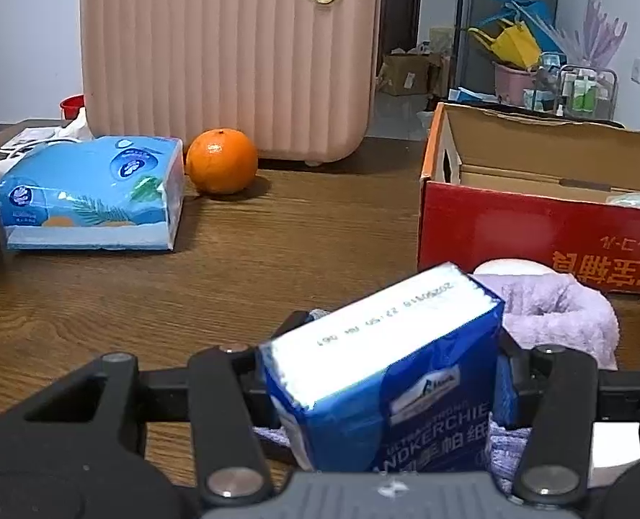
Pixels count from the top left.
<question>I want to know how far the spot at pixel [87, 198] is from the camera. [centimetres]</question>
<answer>around 35 centimetres</answer>
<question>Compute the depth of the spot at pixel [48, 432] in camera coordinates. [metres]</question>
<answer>around 0.07 metres</answer>
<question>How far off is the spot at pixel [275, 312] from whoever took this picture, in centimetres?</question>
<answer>around 32 centimetres</answer>
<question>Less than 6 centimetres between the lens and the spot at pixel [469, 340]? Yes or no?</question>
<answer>no</answer>
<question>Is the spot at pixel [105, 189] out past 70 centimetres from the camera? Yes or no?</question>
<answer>no</answer>
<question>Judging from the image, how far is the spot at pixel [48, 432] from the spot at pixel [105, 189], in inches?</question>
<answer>around 12 inches</answer>
